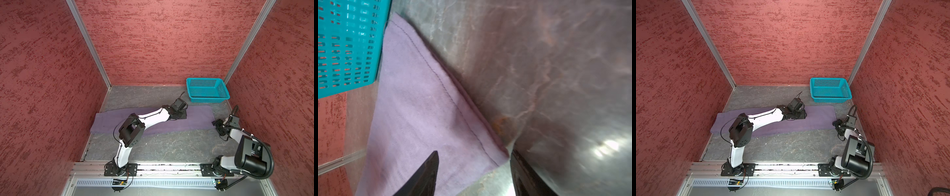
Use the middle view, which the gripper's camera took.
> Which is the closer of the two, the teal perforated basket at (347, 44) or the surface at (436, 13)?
The surface at (436, 13).
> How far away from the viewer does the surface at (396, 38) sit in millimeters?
166 mm.
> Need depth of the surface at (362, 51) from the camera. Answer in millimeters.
188 mm.
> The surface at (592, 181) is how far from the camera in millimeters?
70 mm.
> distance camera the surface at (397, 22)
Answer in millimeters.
166 mm.
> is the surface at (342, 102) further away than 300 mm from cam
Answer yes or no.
Yes.
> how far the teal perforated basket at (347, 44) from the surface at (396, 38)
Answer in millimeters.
74 mm.
